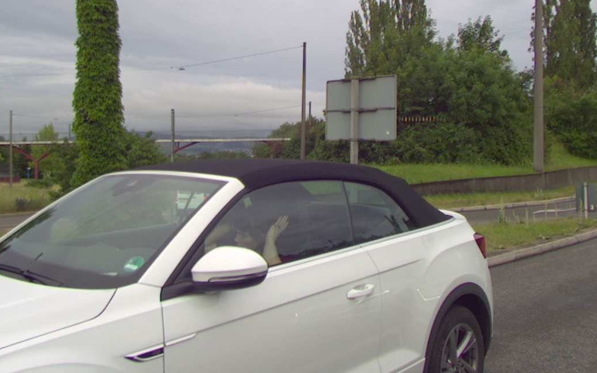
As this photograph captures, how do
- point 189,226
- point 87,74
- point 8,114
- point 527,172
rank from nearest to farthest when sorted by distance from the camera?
point 189,226 → point 87,74 → point 527,172 → point 8,114

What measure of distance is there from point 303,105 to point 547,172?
61.6 ft

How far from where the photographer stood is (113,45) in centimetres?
1405

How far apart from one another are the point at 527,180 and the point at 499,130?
709 cm

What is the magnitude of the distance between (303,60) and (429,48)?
1115cm

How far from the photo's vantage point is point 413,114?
35.0 m

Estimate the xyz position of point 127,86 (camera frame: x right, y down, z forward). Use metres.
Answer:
(-4.35, -2.44, 14.14)

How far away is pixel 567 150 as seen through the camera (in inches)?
1849

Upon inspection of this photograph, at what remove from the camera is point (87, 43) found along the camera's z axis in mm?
13668

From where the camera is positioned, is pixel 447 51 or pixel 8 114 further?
pixel 8 114

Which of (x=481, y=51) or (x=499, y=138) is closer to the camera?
(x=499, y=138)

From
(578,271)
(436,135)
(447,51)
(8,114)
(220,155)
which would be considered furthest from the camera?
(8,114)

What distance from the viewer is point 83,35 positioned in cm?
1381

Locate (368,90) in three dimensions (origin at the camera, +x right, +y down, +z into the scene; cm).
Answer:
(169, -226, 1416)

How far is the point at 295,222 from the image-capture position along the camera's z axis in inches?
163

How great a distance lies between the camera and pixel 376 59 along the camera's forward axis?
132 ft

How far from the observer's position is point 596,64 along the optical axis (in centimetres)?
8181

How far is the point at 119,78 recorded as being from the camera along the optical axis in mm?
14405

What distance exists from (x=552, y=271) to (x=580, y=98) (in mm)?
43801

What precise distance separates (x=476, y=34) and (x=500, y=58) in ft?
14.3

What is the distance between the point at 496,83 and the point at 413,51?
7.66 metres

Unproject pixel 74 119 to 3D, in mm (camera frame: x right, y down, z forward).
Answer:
(-5668, -1629, 13994)

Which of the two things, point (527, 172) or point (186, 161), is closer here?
point (186, 161)
